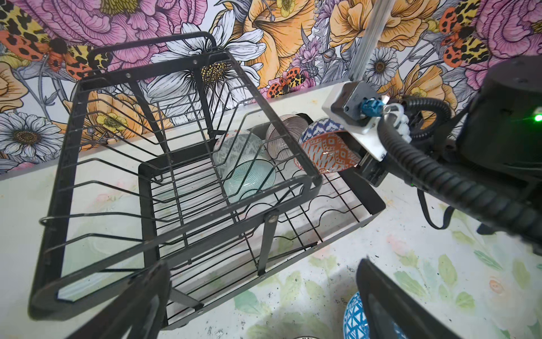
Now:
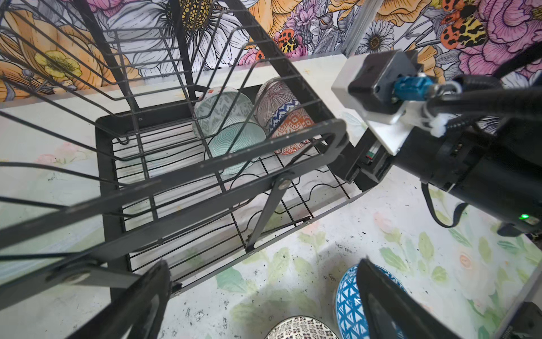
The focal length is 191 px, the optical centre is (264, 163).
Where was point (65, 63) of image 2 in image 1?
[117, 120]
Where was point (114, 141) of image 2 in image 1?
[152, 180]
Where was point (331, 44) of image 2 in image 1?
[337, 72]
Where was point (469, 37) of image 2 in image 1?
[472, 55]
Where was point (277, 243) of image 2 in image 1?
[289, 267]
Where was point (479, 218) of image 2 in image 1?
[511, 239]
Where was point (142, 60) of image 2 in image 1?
[172, 111]
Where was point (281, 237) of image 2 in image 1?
[292, 261]
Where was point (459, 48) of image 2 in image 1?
[464, 65]
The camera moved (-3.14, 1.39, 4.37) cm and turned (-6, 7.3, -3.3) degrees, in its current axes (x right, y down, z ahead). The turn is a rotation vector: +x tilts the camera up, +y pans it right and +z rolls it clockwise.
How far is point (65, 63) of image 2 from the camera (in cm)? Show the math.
Same point in image 1: (117, 120)
Lens distortion: small, but non-square pixels can throw off triangulation
Estimated depth ≈ 39.2 cm
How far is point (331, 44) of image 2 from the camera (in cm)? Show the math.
Same point in image 1: (337, 72)
Lens distortion: small, but non-square pixels can throw off triangulation
Estimated depth ≈ 69.3 cm
